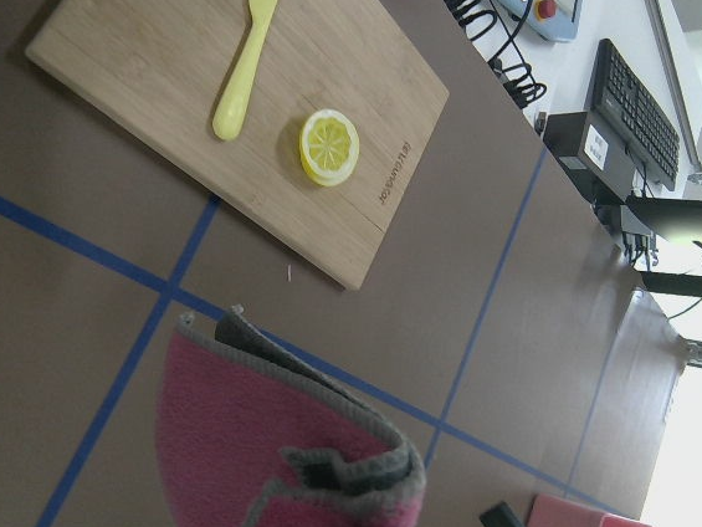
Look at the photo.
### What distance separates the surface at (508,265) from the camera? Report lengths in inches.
The camera is separated from the surface at (508,265) by 29.6 in.

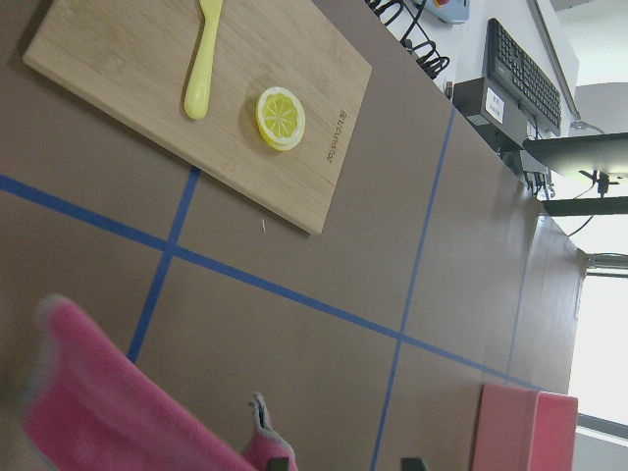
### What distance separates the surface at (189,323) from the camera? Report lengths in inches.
The camera is separated from the surface at (189,323) by 17.5 in.

